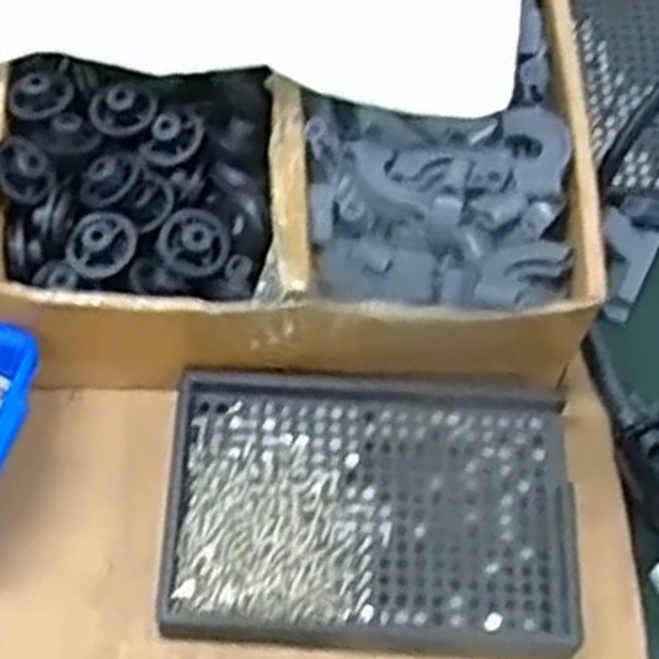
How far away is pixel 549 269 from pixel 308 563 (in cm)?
12.5

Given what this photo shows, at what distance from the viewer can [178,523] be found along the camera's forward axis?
36.8cm

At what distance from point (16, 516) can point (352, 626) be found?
0.122m

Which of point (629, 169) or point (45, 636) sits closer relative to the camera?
point (45, 636)

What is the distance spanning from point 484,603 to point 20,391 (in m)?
0.166

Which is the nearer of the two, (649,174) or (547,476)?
(547,476)

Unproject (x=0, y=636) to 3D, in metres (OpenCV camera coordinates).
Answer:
(-0.109, 0.102, 0.364)

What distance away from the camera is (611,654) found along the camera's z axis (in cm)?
37.7

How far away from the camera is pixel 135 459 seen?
1.302ft

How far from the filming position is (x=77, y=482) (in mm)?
390

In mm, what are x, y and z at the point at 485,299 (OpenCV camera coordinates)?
(49, -9, 357)

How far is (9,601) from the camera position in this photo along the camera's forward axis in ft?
1.214

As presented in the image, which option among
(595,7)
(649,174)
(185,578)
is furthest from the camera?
(595,7)

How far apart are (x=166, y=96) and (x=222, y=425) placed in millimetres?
118

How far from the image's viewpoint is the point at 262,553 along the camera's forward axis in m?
0.368

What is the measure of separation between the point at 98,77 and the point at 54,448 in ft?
0.437

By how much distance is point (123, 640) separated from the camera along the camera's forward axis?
1.203ft

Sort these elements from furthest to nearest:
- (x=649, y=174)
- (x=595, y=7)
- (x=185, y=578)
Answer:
(x=595, y=7), (x=649, y=174), (x=185, y=578)

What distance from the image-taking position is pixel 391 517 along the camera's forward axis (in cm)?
37.9

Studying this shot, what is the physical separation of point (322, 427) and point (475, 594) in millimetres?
76

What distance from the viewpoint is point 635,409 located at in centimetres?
39.7

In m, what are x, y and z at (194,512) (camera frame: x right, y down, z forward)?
(-0.046, 0.062, 0.373)
